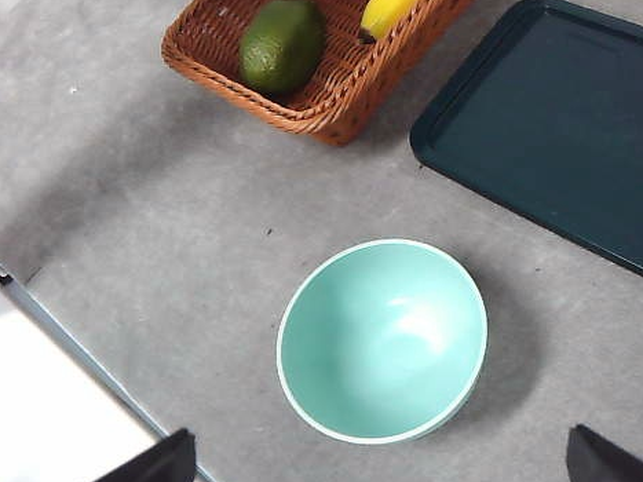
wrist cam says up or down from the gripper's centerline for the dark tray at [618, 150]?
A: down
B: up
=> B
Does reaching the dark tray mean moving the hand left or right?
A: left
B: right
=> B
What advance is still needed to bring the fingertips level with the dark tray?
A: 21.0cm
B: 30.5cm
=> B
